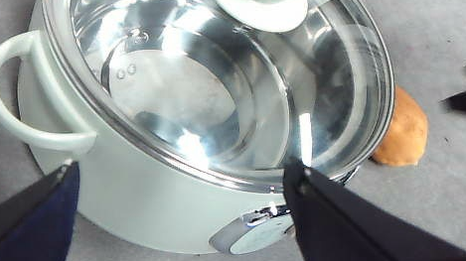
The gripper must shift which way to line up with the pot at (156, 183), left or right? left
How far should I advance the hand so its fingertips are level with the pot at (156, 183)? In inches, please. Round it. 4
